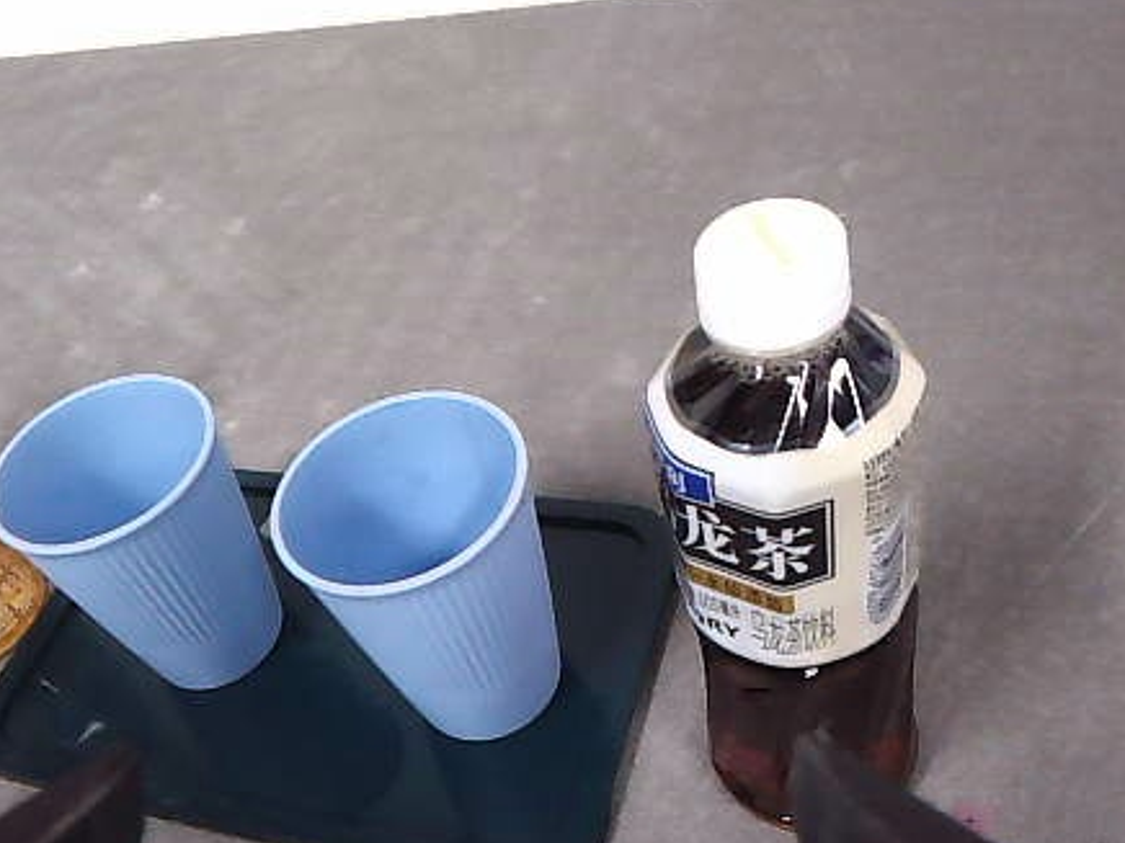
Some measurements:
Q1. If you covered the half of the photo that does show the white cap near (770, 259), which half would stay visible, right or left?
A1. Left.

Q2. Which side should I shove the white cap near (770, 259) from, left or right, so it slides out of the frame across the closer side edge?
A2. Left.

